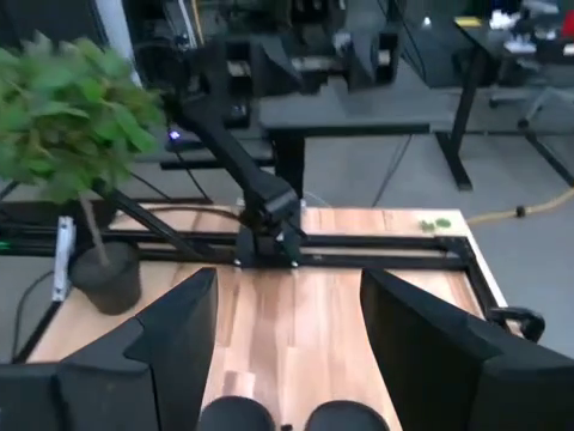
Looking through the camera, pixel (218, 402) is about 35.5cm away.
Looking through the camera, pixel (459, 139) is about 273.7cm away.
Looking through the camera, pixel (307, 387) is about 55.6cm away.
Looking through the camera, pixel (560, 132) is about 298.7cm away.
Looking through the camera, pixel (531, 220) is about 219.3cm away.
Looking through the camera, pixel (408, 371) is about 8.3cm away.
